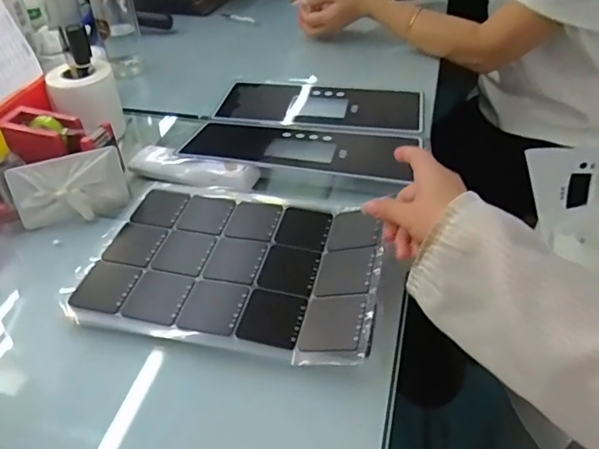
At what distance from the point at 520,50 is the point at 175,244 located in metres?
0.672

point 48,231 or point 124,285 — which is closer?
point 124,285

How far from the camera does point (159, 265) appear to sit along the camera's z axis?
494 mm

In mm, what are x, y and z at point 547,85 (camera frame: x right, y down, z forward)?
(428, -241, 946)

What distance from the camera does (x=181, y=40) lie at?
1.032m

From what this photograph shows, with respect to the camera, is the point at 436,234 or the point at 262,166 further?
the point at 262,166

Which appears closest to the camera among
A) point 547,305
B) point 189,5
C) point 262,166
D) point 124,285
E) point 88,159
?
point 547,305

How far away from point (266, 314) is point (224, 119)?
32.0cm

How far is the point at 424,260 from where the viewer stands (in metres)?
0.433

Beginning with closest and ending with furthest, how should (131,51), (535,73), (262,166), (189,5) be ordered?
(262,166), (131,51), (535,73), (189,5)

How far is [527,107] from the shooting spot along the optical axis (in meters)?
0.991

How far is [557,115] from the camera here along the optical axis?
966mm

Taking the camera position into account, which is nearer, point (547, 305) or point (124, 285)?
point (547, 305)

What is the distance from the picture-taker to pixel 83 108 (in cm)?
65.8

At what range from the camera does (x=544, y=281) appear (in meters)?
0.385

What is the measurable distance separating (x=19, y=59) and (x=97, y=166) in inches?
9.20

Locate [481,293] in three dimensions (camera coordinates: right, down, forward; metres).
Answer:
(0.134, 0.051, 0.402)

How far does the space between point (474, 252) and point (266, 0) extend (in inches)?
37.58

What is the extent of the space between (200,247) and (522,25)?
64.0 cm

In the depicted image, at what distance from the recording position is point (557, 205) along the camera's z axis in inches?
34.25

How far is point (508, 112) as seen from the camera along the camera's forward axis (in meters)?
1.018

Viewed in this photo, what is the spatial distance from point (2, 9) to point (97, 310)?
452mm

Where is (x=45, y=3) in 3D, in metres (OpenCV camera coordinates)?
(-0.433, -0.377, 0.877)
